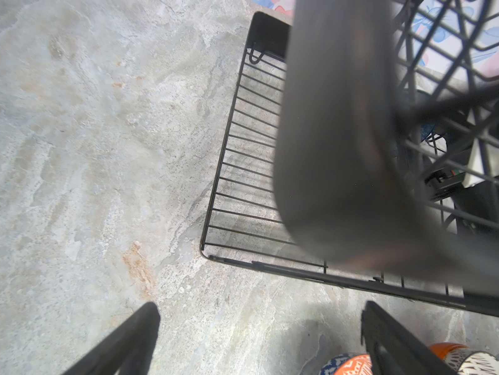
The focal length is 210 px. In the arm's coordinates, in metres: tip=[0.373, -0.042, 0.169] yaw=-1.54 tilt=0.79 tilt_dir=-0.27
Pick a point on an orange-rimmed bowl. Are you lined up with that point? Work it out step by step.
Orange-rimmed bowl: at (443, 348)
Where the gripper would land, going straight down: (217, 279)
Gap right in the image ≈ 0.276 m
Gap up in the image ≈ -0.082 m
Image right, in the arm's axes = (cos(yaw), sin(yaw)) = (cos(-1.54), sin(-1.54)) = (0.031, -1.000)
Image up, in the arm's axes = (-sin(yaw), cos(yaw)) = (1.000, 0.031)
Move = gap right × image right + gap up × image up = 0.276 × (0.031, -1.000) + (-0.082) × (1.000, 0.031) = (-0.073, -0.279) m
Target = tip + move = (0.373, -0.042) + (-0.073, -0.279) = (0.300, -0.321) m
Distance to move = √((-0.073)² + (-0.279)²) = 0.288 m
Lined up (within 0.02 m)? 0.288 ≥ 0.02, so no
